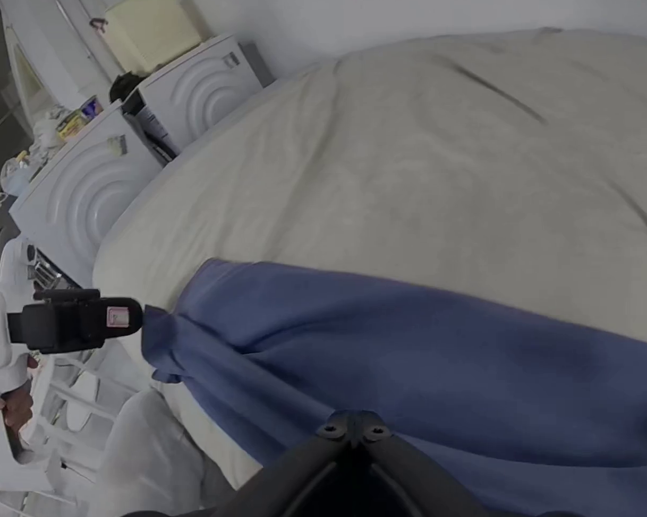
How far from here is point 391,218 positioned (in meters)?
0.262

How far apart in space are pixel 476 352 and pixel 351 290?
0.082m

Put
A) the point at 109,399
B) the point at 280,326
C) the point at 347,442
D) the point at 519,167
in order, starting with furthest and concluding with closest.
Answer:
the point at 109,399
the point at 519,167
the point at 280,326
the point at 347,442

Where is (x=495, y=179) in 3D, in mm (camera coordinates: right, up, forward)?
(152, 74, 236)

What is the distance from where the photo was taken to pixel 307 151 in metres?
0.434

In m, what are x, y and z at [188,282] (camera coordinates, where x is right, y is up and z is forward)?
(-0.169, -0.027, 0.355)

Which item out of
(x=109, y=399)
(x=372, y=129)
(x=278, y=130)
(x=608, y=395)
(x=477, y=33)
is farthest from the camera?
(x=109, y=399)

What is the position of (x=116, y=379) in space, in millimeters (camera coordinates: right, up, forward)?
(-1007, -549, 1154)

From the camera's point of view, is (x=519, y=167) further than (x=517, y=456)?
Yes

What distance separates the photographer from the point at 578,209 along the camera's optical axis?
177 millimetres

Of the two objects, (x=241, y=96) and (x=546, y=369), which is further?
(x=241, y=96)

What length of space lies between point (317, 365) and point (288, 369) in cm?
2.4

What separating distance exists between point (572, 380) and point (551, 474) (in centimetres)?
5.3

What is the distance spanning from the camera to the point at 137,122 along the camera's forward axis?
3.314 ft

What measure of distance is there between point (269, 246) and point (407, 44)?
0.894 meters

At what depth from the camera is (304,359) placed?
0.176 meters

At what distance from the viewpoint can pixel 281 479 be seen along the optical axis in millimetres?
59

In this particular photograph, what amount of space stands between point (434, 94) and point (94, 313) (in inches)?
19.72

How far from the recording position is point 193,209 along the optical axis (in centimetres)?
51.1

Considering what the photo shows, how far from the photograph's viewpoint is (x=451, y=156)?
0.926 ft

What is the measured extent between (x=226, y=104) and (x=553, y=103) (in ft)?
4.299

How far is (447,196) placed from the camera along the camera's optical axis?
0.817 feet
